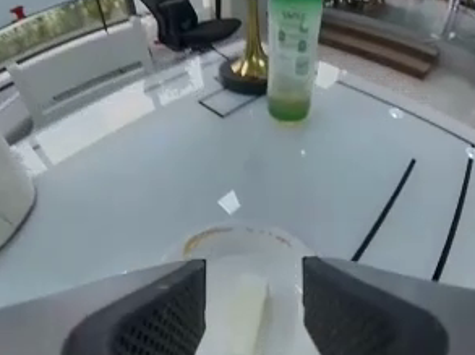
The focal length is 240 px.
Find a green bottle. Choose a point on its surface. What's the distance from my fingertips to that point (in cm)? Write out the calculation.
Where the fingertips would meet: pixel (263, 257), depth ≈ 11.0 cm
Green bottle: pixel (292, 46), depth ≈ 28.3 cm
Ahead = object depth - fingertip depth = 28.3 - 11.0 = 17.3 cm
Right of the fingertips ≈ 4.7 cm
Down from the fingertips ≈ -17.3 cm
Straight-line distance = sqrt(ahead^2 + right^2 + down^2) = sqrt(17.3^2 + 4.7^2 + (-17.3)^2) = 24.9 cm
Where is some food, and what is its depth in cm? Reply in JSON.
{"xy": [245, 313], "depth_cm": 17.0}
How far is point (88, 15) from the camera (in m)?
2.372
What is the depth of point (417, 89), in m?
2.040
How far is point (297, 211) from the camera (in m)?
0.247
